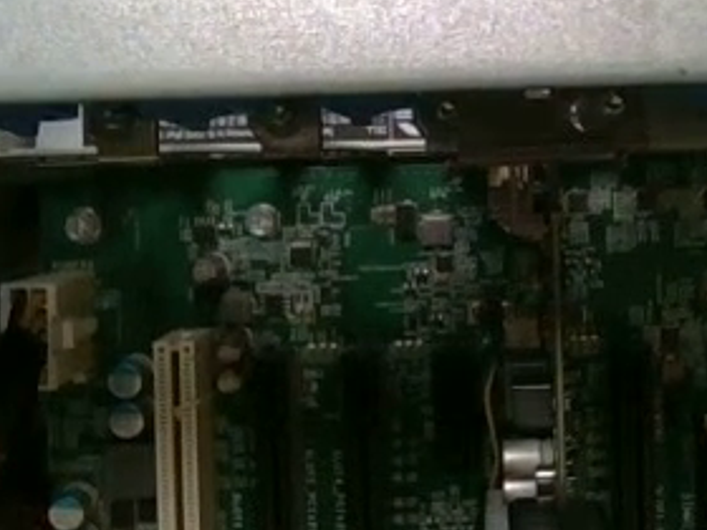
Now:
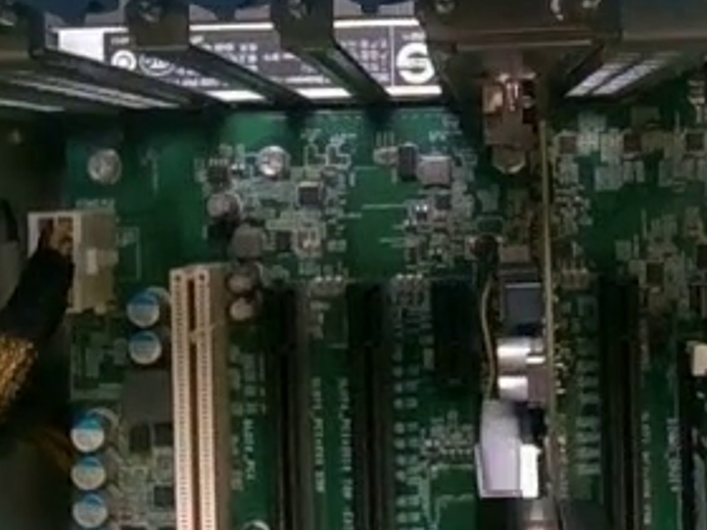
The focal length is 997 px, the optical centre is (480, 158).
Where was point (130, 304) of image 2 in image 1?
[110, 374]
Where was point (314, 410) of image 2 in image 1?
[307, 484]
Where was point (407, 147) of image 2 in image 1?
[406, 205]
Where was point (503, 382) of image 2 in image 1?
[510, 488]
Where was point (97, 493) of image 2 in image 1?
out of view
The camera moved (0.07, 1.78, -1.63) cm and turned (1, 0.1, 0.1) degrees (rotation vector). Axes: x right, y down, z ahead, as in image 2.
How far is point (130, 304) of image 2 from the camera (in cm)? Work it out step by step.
Match in image 1: (110, 374)
Lens distortion: small
Corrected for the turn = (110, 374) rotated by (-1, -0.1, -0.1) degrees = (107, 393)
Shift in y = 393 − 304 = 89 px
Pixels from centre = 393 − 158 = 235 px
Depth = (focal length × move down − pixels from centre × move ahead) ÷ shift = (997 × 1.78 − 235 × (-1.63)) ÷ 89 = (1774.66 − (-383.05)) ÷ 89 = 2157.71 ÷ 89 = 24.2 cm
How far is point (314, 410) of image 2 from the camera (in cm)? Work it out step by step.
Match in image 1: (307, 484)
Lens distortion: small
Corrected for the turn = (307, 484) rotated by (-1, -0.1, -0.1) degrees = (305, 504)
Shift in y = 504 − 410 = 94 px
Pixels from centre = 504 − 158 = 346 px
Depth = (focal length × move down − pixels from centre × move ahead) ÷ shift = (997 × 1.78 − 346 × (-1.63)) ÷ 94 = (1774.66 − (-563.98)) ÷ 94 = 2338.64 ÷ 94 = 24.9 cm
